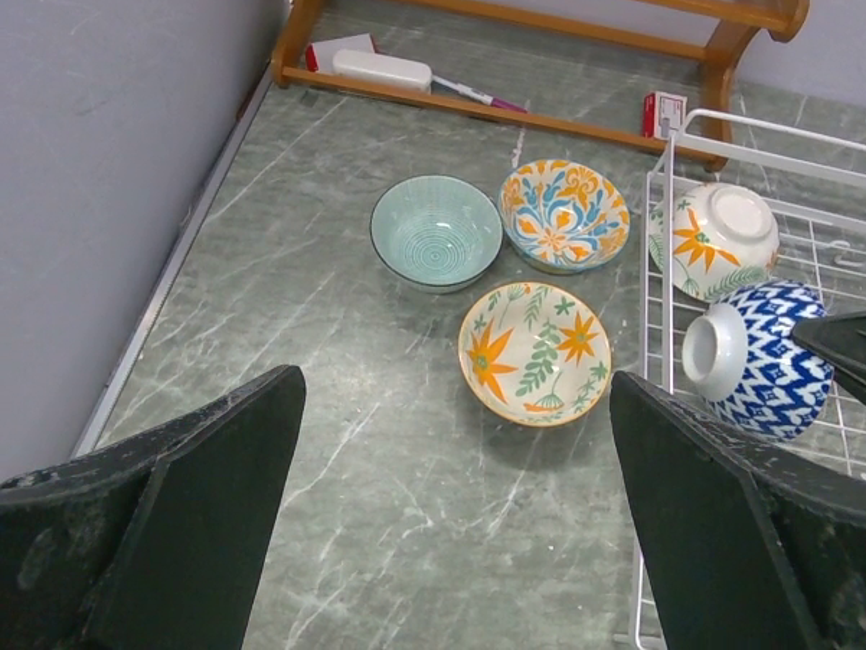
On which side should I place a label so it stays clear of the floral bowl at (x=565, y=216), right or left?
1) left
2) right
1) left
Would turning the camera left swing it away from or toward the floral bowl at (x=565, y=216)?
1) toward
2) away from
2) away from
A person stands in front of the camera, facing it. Which of their hands, left or right, is farther from the blue-and-white bowl at (x=760, y=382)?
1) left
2) right
2) right
